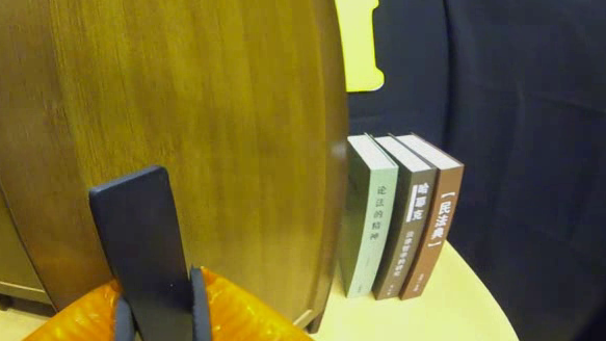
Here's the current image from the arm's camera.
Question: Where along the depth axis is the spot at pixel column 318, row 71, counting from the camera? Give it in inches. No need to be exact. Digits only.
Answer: 10

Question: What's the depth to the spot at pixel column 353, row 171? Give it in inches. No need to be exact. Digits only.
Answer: 22

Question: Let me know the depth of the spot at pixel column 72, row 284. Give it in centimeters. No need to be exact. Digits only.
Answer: 11

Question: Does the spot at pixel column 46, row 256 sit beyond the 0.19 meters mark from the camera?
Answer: No

